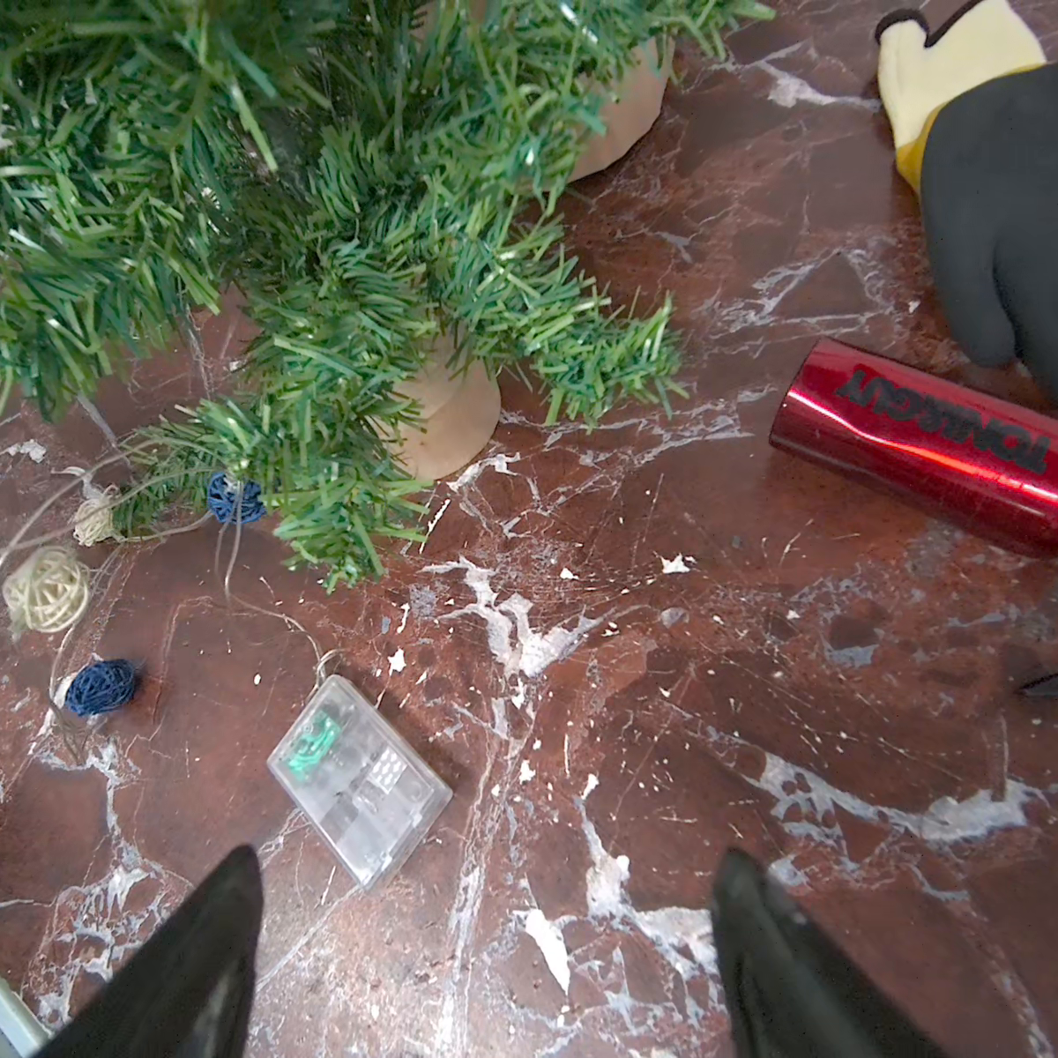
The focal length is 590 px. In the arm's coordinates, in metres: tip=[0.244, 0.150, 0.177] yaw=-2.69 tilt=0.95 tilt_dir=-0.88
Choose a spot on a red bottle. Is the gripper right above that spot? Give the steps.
Red bottle: pixel (957, 457)
Spot straight below the gripper: (616, 854)
Gap right in the image ≈ 0.141 m
Gap up in the image ≈ 0.124 m
Image right, in the arm's axes = (cos(yaw), sin(yaw)) = (cos(-2.69), sin(-2.69)) = (-0.900, -0.436)
Image up, in the arm's axes = (-sin(yaw), cos(yaw)) = (0.436, -0.900)
Move = gap right × image right + gap up × image up = 0.141 × (-0.900, -0.436) + 0.124 × (0.436, -0.900) = (-0.073, -0.173) m
New position = tip + move = (0.244, 0.150) + (-0.073, -0.173) = (0.171, -0.023) m
Length of the move = √((-0.073)² + (-0.173)²) = 0.188 m
Lined up (within 0.02 m)? 0.188 ≥ 0.02, so no
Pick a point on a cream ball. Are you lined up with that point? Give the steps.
Cream ball: pixel (48, 588)
Spot straight below the gripper: (616, 854)
Gap right in the image ≈ -0.365 m
Gap up in the image ≈ 0.146 m
Image right, in the arm's axes = (cos(yaw), sin(yaw)) = (cos(-2.69), sin(-2.69)) = (-0.900, -0.436)
Image up, in the arm's axes = (-sin(yaw), cos(yaw)) = (0.436, -0.900)
Move = gap right × image right + gap up × image up = -0.365 × (-0.900, -0.436) + 0.146 × (0.436, -0.900) = (0.392, 0.028) m
New position = tip + move = (0.244, 0.150) + (0.392, 0.028) = (0.636, 0.178) m
Length of the move = √(0.392² + 0.028²) = 0.393 m
Lined up (within 0.02 m)? 0.393 ≥ 0.02, so no
